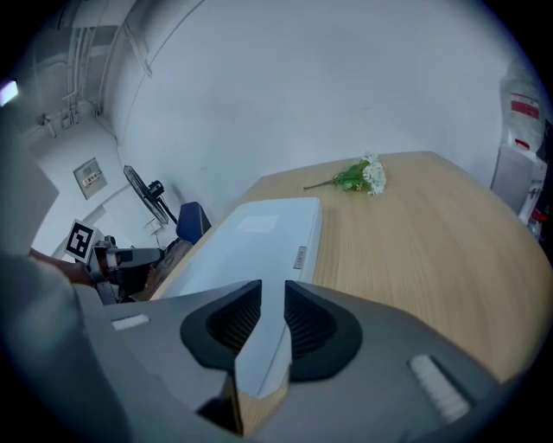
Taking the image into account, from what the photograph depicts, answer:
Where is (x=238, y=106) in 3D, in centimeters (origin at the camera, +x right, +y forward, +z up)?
(-19.3, 57.3, 61.0)

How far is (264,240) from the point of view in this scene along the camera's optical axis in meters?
0.224

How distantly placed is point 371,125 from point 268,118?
499 mm

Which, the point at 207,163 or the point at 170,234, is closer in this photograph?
the point at 207,163

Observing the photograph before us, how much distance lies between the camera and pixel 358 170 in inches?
12.56

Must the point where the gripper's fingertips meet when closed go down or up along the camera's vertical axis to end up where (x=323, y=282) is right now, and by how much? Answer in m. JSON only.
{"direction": "down", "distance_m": 0.047}

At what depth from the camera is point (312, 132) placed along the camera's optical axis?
0.559 meters

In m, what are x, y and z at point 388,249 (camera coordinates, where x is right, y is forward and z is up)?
(0.194, 0.178, -0.053)

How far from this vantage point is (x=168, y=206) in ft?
5.208

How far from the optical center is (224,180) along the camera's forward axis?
37.20 inches

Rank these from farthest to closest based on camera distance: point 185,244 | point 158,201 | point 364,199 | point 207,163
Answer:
point 185,244 → point 158,201 → point 207,163 → point 364,199

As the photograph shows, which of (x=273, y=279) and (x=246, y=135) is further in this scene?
(x=246, y=135)

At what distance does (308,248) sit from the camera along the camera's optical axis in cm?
18.1

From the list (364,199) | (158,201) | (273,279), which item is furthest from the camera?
(158,201)

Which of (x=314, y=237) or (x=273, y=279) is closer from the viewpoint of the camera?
(x=273, y=279)

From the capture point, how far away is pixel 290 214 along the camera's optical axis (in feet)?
0.853

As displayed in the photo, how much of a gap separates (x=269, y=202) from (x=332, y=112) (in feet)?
1.753

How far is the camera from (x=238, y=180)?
90.0 centimetres

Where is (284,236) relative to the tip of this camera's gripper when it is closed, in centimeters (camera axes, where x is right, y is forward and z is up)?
(2.4, 10.9, 2.3)

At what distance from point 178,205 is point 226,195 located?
3.095ft

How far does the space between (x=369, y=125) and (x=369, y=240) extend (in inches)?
22.71

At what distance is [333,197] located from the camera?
0.354 metres

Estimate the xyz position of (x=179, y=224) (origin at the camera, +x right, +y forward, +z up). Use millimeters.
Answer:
(-688, 826, -42)

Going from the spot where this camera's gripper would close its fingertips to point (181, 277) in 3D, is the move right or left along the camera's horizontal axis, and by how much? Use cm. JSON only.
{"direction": "left", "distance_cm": 17.8}

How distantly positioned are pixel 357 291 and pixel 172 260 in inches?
101.09

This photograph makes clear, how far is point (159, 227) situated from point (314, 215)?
2836mm

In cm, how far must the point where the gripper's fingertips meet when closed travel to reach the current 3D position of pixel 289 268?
6.5
